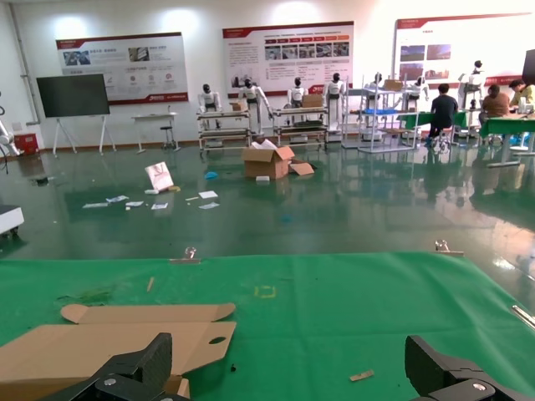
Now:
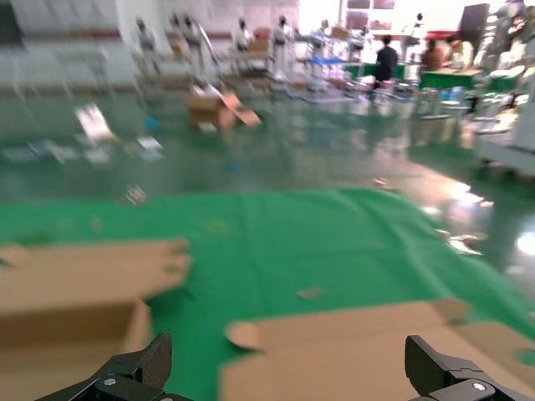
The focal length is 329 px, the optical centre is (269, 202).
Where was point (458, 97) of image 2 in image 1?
[529, 142]
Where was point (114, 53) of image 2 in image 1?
[182, 114]
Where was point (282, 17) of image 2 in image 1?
[335, 74]
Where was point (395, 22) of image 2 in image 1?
[452, 71]
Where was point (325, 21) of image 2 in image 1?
[378, 74]
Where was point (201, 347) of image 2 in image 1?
out of view
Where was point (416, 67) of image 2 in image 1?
[478, 113]
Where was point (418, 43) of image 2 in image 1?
[478, 89]
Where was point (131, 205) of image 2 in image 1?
[184, 264]
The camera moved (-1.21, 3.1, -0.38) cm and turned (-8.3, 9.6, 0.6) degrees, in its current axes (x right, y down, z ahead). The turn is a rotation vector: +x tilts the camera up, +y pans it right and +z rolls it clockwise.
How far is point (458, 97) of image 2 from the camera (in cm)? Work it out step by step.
Same point in image 1: (529, 142)
Lens distortion: small
With the camera's turn undone = (529, 142) rotated by (8.3, -9.6, -0.6) degrees = (456, 98)
Parallax in x = 456 − 458 = -2 px, too small to triangulate
Depth by eye ≈ 536.5 cm
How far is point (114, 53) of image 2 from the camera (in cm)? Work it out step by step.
Same point in image 1: (182, 114)
Lens distortion: small
With the camera's turn undone = (182, 114) rotated by (8.3, -9.6, -0.6) degrees = (112, 54)
Parallax in x = 112 − 114 = -2 px, too small to triangulate
Depth by eye ≈ 615.0 cm
